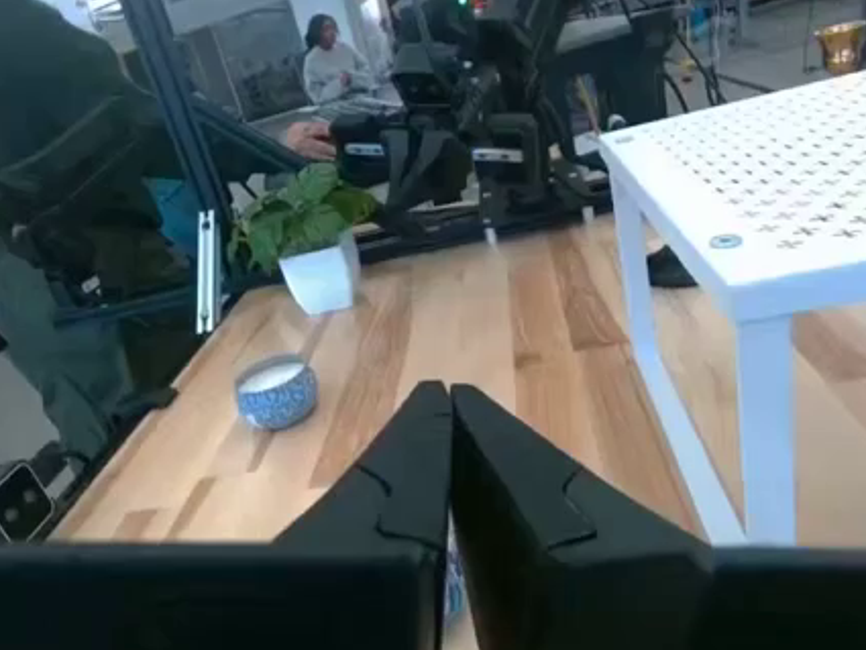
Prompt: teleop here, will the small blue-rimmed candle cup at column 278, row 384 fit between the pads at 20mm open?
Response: No.

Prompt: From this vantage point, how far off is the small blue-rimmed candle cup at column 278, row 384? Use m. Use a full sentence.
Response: Seen from the camera, the small blue-rimmed candle cup at column 278, row 384 lies at a depth of 0.479m.

